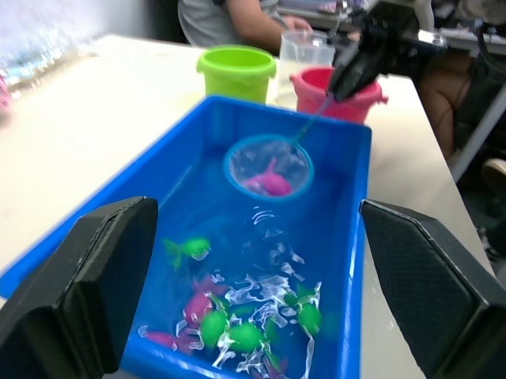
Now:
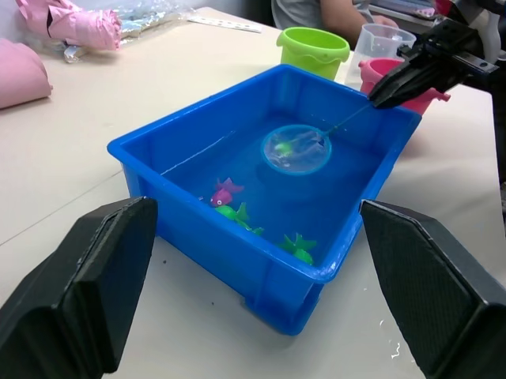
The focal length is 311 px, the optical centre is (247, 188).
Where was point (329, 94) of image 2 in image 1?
[268, 120]
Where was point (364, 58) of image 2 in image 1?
[290, 68]
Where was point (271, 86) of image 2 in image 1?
[203, 123]
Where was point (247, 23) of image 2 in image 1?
[157, 46]
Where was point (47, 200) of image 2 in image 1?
out of view
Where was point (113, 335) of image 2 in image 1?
on the gripper
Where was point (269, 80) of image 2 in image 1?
[199, 118]
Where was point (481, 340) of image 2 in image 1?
on the gripper
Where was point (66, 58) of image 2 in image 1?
out of view
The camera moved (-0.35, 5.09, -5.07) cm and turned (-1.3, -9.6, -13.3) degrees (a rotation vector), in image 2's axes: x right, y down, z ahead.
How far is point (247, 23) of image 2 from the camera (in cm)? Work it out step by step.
Same point in image 1: (157, 46)
Lens distortion: small
With the camera's turn undone = (157, 46) rotated by (1.3, 9.6, 13.3) degrees = (245, 30)
Shift in y = 30 - 23 = 7 px, too small to triangulate
Depth ≈ 83.5 cm
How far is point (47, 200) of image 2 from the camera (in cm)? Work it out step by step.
Same point in image 1: out of view, so can't triangulate
Depth ≈ 30.4 cm
